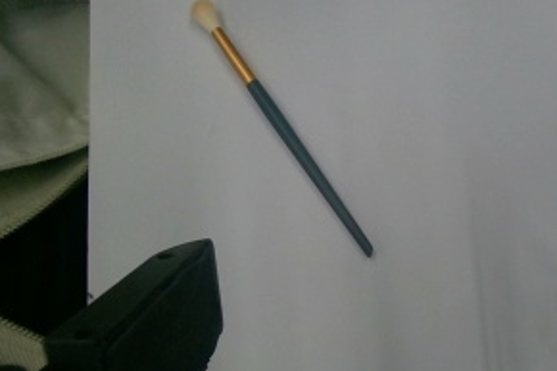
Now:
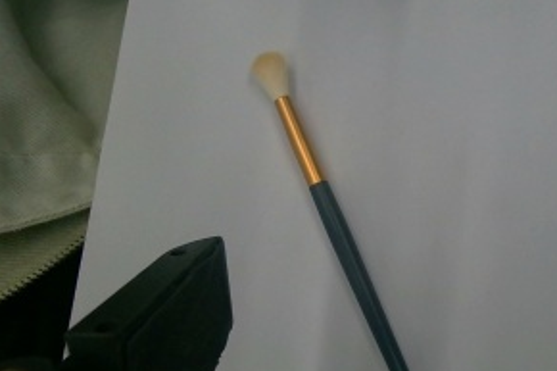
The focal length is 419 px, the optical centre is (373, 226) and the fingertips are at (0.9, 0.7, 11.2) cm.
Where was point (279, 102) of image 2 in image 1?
[214, 33]
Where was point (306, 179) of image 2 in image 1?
[243, 81]
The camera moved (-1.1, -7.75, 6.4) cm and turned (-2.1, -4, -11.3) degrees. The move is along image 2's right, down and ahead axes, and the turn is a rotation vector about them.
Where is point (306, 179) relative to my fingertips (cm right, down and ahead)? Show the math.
Match in image 1: (243, 81)
Lens distortion: small
Corrected for the turn = (243, 81) rotated by (2.1, 4, 11.3) degrees = (305, 46)
Shift in y = 46 − 179 = -133 px
Pixels from centre = 46 − 226 = -180 px
Depth = (focal length × move down − pixels from centre × move ahead) / shift = (419 × (-7.75) − (-180) × 6.4) / (-133) = (-3247.25 − (-1152)) / (-133) = -2095.25 / (-133) = 15.8 cm
Right of the camera = (x − centre x) × depth / focal length = (306 − 373) × 15.8 / 419 = -2.5 cm
Down from the camera = (y − centre y) × depth / focal length = (179 − 226) × 15.8 / 419 = -1.8 cm
Offset = (right, down, depth) − fingertips = (-2.5, -1.8, 15.8) − (0.9, 0.7, 11.2) = (-3.4, -2.5, 4.6) cm
Between the fingers? no
